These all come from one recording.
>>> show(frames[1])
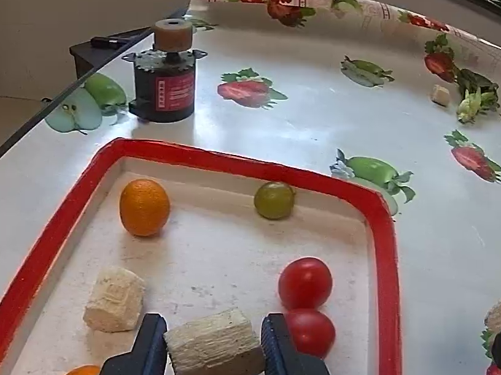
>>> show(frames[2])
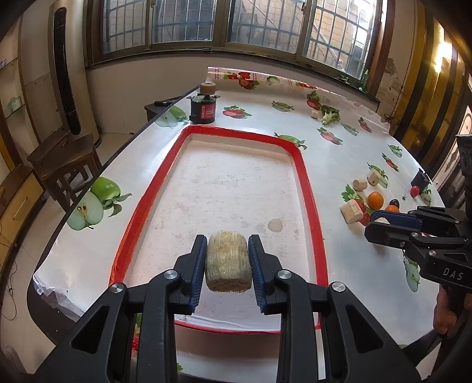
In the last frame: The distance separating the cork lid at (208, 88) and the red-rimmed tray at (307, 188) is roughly 27.7 cm.
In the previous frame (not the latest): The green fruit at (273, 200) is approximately 2.9 cm in width.
